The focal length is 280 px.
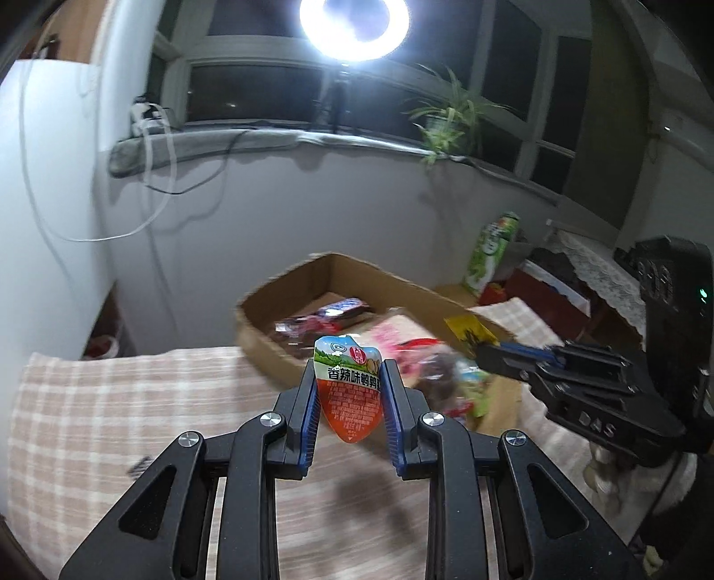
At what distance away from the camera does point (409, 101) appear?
118.4 centimetres

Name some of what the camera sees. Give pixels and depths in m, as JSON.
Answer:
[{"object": "checked table", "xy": [134, 402], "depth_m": 0.182}, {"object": "orange snack pouch", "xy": [350, 393], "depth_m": 0.098}]

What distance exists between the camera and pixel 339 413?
0.097 m

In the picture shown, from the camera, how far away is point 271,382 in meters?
0.245

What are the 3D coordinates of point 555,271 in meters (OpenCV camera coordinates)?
(0.786, -0.096, 0.847)

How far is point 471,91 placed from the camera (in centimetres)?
120.9

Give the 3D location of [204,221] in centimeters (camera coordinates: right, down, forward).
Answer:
(-32.5, -16.5, 52.3)

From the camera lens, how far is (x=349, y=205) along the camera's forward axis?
0.636 metres

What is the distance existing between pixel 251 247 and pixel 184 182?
0.735 feet

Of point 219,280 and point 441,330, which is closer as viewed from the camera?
point 441,330

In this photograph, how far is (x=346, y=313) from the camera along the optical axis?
306 mm

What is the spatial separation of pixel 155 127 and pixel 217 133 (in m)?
0.172

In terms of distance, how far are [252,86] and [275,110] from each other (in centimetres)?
17.5

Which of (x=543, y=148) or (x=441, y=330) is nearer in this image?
(x=441, y=330)

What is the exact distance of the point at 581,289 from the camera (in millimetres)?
858

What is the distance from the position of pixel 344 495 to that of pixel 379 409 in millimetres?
129

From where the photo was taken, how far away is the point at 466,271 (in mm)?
945

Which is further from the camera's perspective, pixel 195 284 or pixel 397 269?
pixel 397 269
